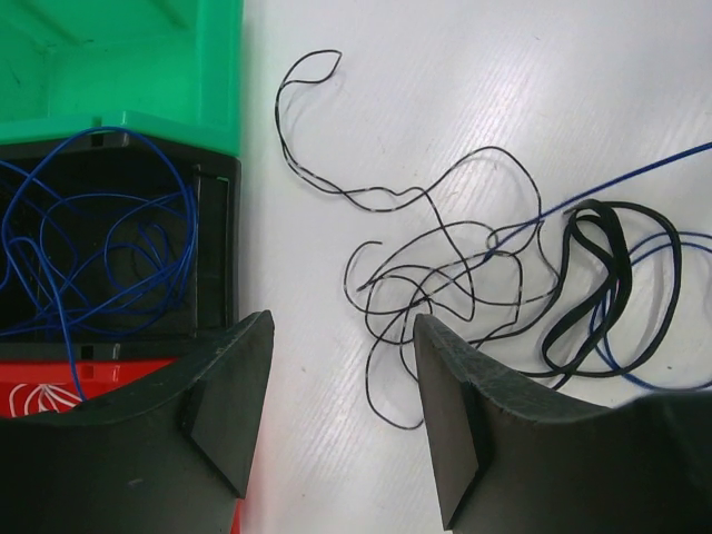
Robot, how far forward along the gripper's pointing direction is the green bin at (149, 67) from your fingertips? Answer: roughly 9.4 inches
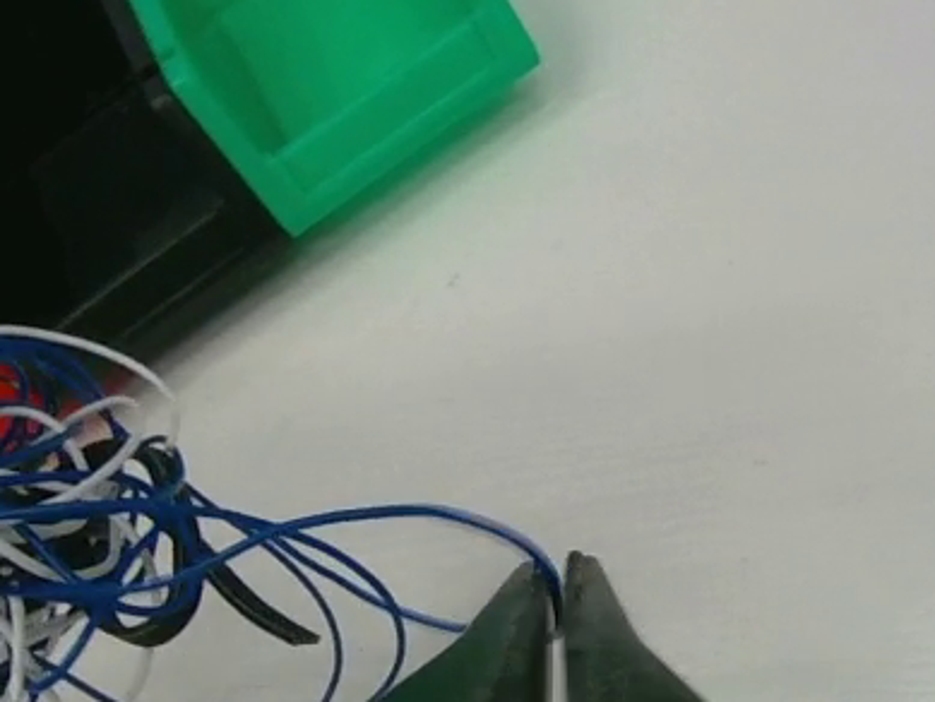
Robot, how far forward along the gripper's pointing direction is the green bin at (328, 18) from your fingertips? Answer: roughly 14.2 inches
